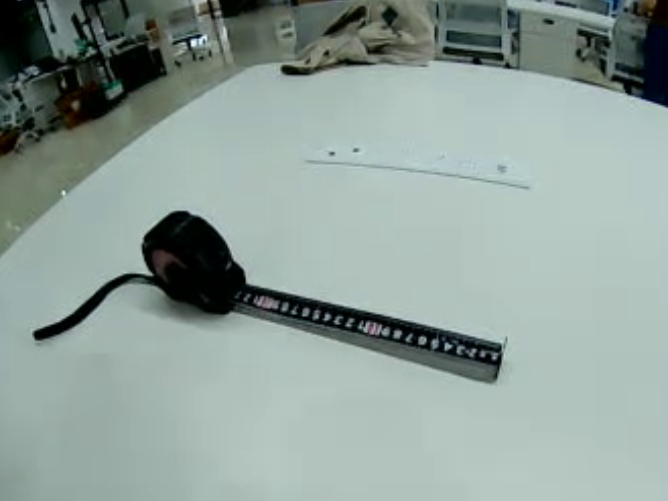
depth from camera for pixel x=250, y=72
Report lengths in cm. 112.0
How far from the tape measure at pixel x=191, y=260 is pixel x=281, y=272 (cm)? 9.5
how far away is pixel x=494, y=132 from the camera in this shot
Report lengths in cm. 62.8
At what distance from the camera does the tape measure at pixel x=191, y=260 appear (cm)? 34.7
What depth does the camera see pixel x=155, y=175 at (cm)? 65.4
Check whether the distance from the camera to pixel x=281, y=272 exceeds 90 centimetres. no
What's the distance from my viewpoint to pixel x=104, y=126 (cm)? 374.1
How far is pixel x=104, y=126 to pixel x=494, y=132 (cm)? 413.7
